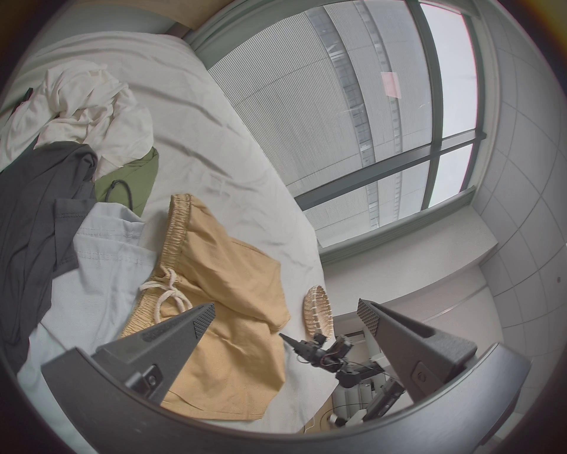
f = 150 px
(1) Taking depth into account, what's the distance between the spot at (299, 347) and the spot at (330, 285)? I need it in cm.
Solution: That's roughly 188.6 cm.
(2) What distance separates the spot at (330, 285) from the camera? I need it in cm.
Solution: 207.0 cm from the camera.
(3) How far away from the viewer does the spot at (189, 303) sit? I need it in cm.
Solution: Somewhere near 20.4 cm.
(4) what is distance of the spot at (155, 147) to the camera
I need it in cm.
Solution: Maybe 24.8 cm.
(5) Estimate depth: the spot at (264, 102). I need it in cm.
Solution: It's about 88.8 cm away.
(6) What depth does the camera see the spot at (266, 283) at? I need it in cm.
Solution: 47.2 cm, roughly.
(7) Roughly how far is the spot at (266, 283) from the spot at (337, 348) in the actual scene? I need it in cm.
Solution: I'd say 29.1 cm.
(8) distance from the spot at (189, 303) to the spot at (264, 102)? I need it in cm.
Solution: Best guess: 120.7 cm.
